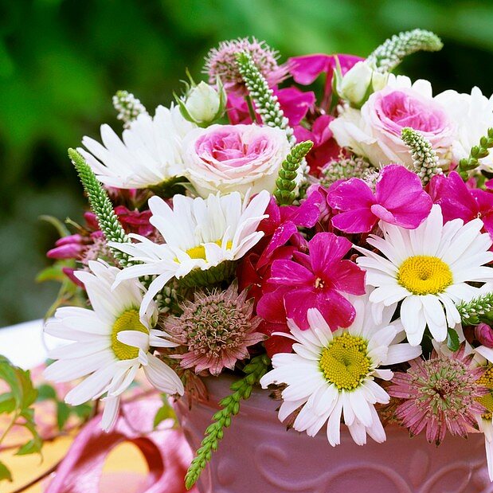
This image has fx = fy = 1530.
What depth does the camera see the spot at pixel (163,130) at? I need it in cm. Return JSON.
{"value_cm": 61.5}
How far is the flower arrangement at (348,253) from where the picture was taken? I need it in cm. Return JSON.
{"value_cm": 58.7}
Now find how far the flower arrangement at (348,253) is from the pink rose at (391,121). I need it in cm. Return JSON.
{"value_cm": 5.4}
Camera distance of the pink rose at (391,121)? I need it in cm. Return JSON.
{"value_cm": 58.9}
